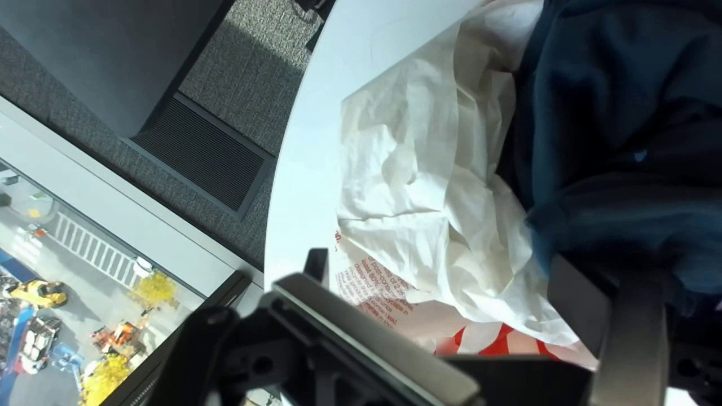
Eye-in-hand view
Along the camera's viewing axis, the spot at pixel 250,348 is 4.2 in out.
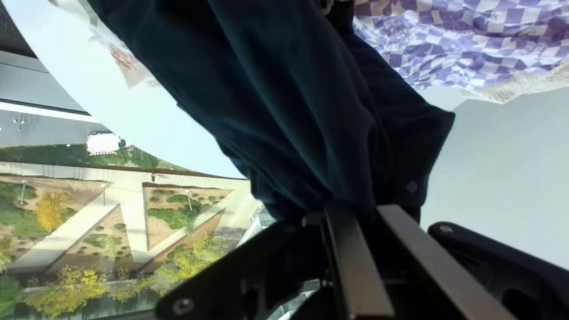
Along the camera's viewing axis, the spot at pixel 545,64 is 13.9 in out.
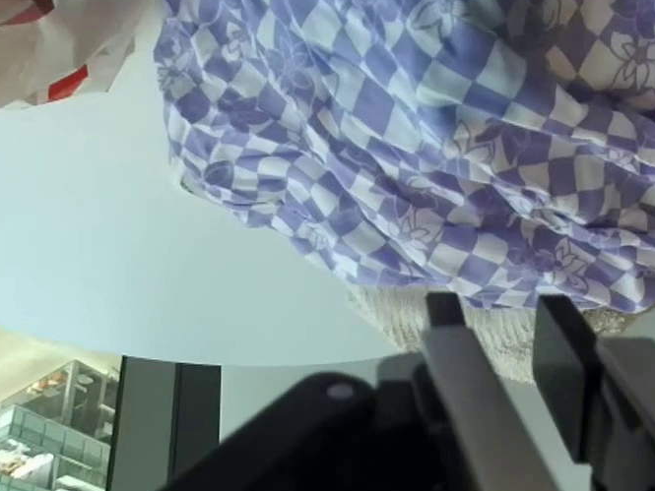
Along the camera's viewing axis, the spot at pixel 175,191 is 24.9 in out.
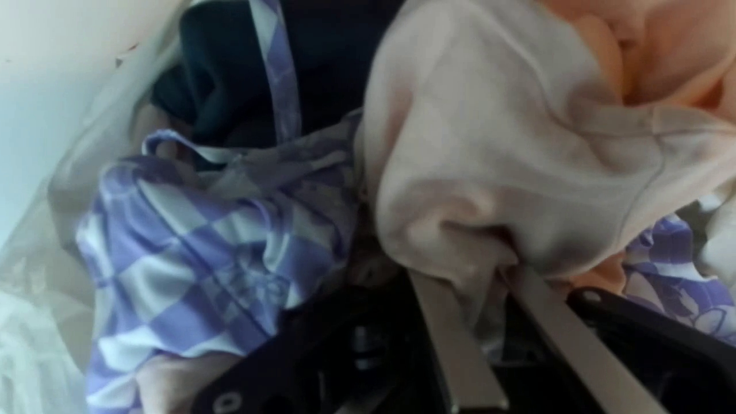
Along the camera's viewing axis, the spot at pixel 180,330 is 4.1 in out.
